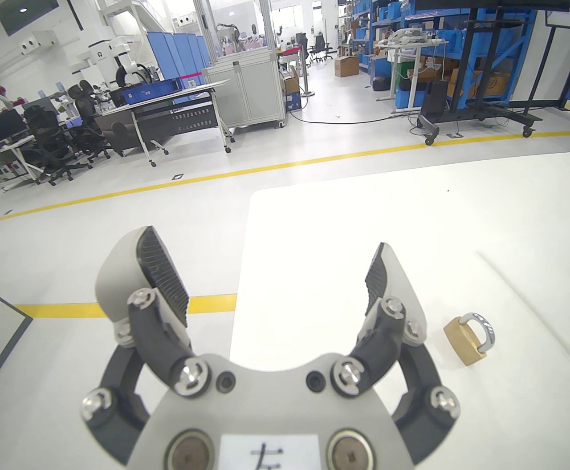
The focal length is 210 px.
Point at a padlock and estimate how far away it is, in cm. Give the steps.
Position in the image: (467, 339)
Edges: (459, 317), (484, 357)
Span in the image = √((484 − 459)² + (357 − 317)²) = 47 px
Physical span ≈ 4.4 cm
Distance = focal length × physical span ÷ span in the image = 210 × 4.4 ÷ 47 = 19.7 cm
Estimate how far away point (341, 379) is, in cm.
5.9
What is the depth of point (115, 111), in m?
2.521
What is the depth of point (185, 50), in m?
2.702
